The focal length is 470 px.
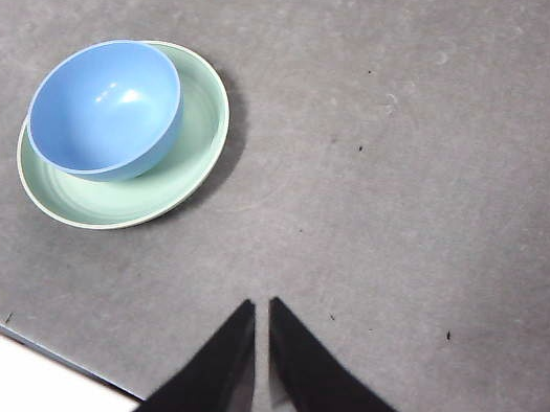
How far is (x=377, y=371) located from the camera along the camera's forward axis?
0.339m

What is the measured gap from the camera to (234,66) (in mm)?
467

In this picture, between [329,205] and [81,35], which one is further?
[81,35]

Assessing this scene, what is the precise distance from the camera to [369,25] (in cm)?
46.6

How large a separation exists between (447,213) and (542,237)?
0.223 feet

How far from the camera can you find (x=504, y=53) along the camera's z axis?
434 millimetres

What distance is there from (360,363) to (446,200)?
0.480ft

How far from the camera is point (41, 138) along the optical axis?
1.313ft

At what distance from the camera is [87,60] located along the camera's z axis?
420 mm

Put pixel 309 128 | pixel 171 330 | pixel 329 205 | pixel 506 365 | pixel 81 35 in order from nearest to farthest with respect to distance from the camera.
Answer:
pixel 506 365 → pixel 171 330 → pixel 329 205 → pixel 309 128 → pixel 81 35

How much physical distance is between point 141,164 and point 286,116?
13.9cm

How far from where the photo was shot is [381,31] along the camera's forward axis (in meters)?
0.461

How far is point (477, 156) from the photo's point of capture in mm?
397

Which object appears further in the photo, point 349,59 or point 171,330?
point 349,59

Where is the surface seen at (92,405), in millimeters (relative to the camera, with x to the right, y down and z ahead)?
(-137, 150, 353)

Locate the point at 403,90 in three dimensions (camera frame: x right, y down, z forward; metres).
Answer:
(0.116, -0.105, 0.431)

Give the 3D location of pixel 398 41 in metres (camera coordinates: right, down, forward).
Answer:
(0.118, -0.157, 0.454)

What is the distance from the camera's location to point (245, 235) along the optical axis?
39.2 cm

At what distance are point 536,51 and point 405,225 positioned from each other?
0.680 feet

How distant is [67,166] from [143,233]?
0.084 m

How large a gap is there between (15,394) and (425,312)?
319 millimetres

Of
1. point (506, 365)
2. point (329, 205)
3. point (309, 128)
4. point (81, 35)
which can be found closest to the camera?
point (506, 365)

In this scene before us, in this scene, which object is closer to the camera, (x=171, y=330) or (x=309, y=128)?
(x=171, y=330)
